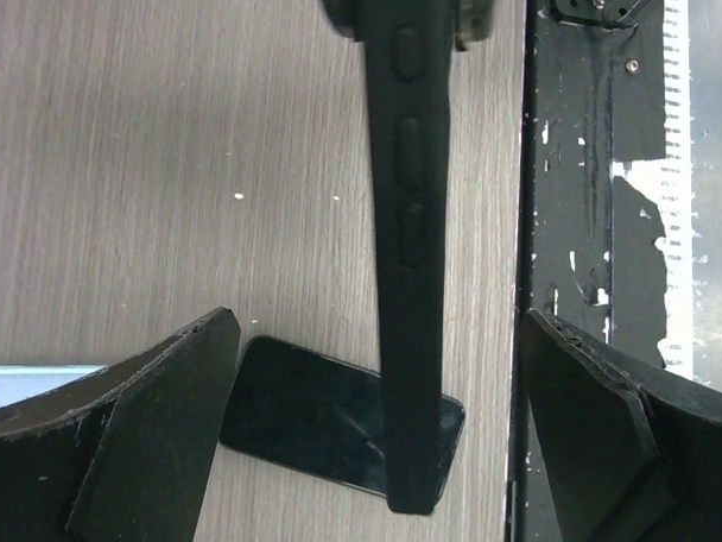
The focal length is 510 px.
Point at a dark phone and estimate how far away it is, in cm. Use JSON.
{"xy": [303, 411], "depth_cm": 31.7}
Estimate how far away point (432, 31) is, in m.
0.07
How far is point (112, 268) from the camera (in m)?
0.31
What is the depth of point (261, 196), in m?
0.33
